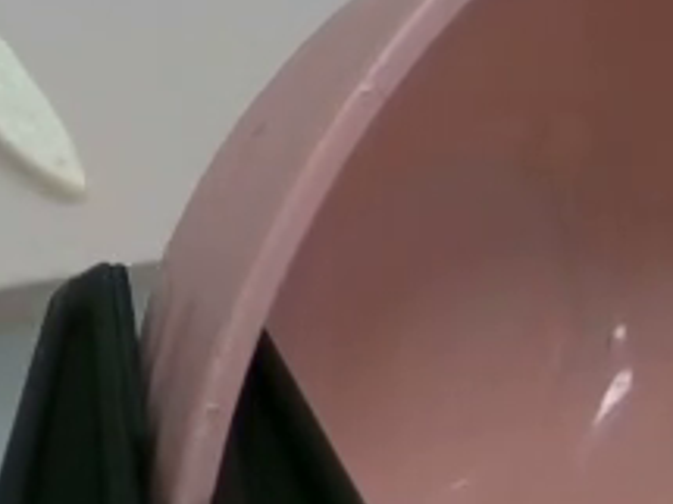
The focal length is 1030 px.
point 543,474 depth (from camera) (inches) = 6.7
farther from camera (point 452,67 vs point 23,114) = point 23,114
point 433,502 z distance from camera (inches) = 6.4
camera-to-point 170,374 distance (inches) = 3.6
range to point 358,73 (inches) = 3.6
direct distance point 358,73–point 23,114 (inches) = 9.7
